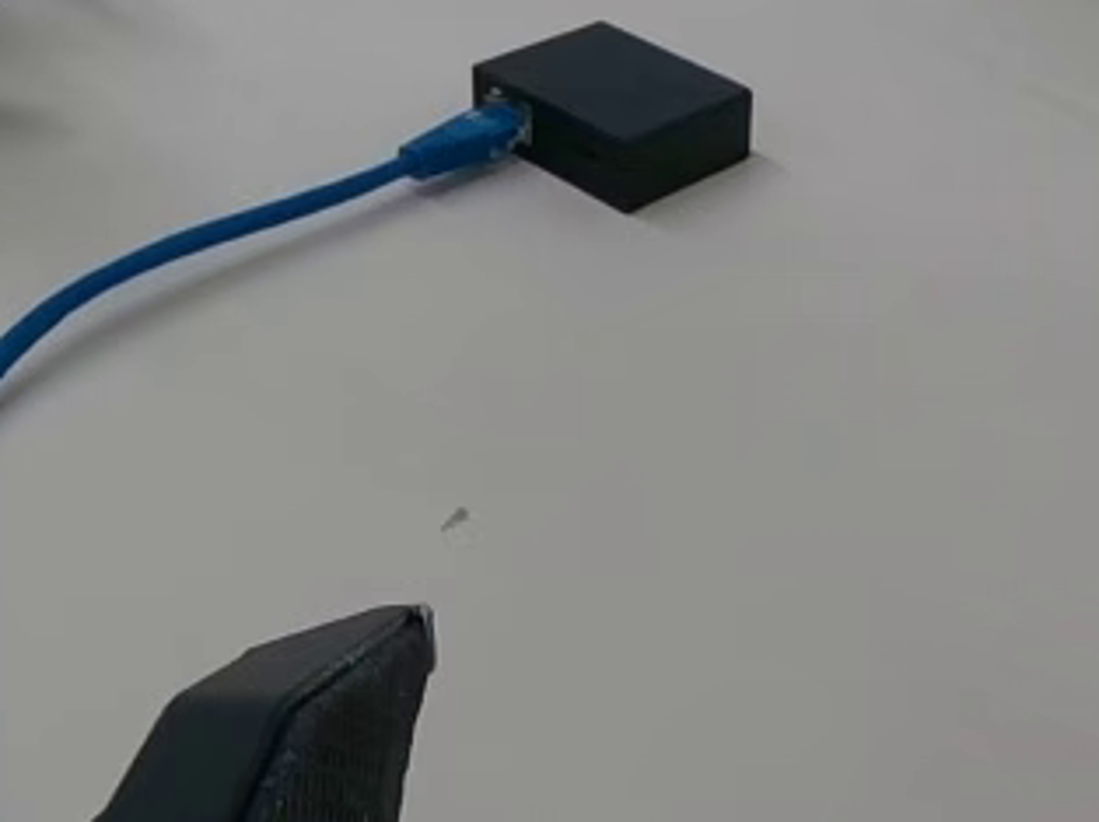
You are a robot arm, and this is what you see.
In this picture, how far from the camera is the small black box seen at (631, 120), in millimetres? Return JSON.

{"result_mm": 316}

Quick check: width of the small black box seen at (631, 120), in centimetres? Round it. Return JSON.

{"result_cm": 6}

